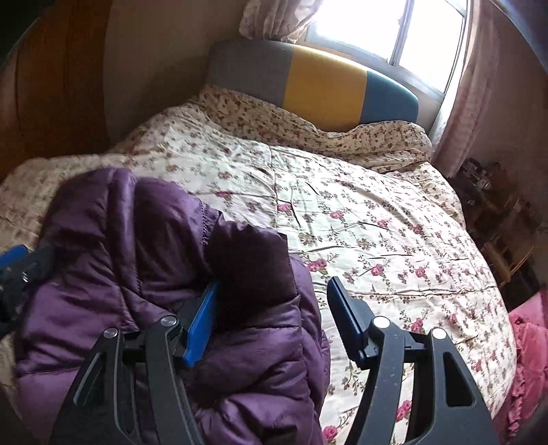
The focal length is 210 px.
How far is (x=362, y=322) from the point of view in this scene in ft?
0.25

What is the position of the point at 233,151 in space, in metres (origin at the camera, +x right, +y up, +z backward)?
(-0.114, 0.222, -0.566)

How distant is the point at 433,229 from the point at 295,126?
2.216 feet

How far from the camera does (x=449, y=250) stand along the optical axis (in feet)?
1.20

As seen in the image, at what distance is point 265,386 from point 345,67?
44.16 inches

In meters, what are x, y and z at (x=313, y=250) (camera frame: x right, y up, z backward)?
(0.056, -0.031, -0.290)

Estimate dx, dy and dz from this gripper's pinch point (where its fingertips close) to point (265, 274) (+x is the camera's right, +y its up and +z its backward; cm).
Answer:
(-0.5, 1.2, 2.0)

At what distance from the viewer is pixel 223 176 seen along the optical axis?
0.36 metres

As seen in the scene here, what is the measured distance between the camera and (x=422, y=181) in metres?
0.82

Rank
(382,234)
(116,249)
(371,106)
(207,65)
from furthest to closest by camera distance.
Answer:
1. (371,106)
2. (207,65)
3. (382,234)
4. (116,249)

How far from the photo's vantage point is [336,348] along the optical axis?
193 mm

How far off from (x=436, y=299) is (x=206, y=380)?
0.35m

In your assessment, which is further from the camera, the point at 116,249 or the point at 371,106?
the point at 371,106

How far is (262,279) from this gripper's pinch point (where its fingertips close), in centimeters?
2.3

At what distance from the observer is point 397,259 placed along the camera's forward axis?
0.31 meters

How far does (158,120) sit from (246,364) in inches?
29.60

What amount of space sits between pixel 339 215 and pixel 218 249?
0.946 feet

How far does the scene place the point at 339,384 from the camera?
0.16 m

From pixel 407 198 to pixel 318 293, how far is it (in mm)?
546

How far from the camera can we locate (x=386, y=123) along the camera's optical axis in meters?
0.86

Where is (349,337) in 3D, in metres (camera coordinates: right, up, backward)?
(0.032, -0.046, -0.076)

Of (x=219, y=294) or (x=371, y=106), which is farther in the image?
(x=371, y=106)

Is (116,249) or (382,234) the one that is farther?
(382,234)

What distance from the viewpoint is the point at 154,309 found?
9.2 cm

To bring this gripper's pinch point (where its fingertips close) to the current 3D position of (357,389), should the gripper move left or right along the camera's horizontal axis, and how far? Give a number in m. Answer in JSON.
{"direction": "right", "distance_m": 0.086}

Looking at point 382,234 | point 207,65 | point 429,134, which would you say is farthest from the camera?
point 429,134

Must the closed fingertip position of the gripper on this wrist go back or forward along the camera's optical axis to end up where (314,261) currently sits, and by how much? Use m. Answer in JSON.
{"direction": "forward", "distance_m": 0.147}
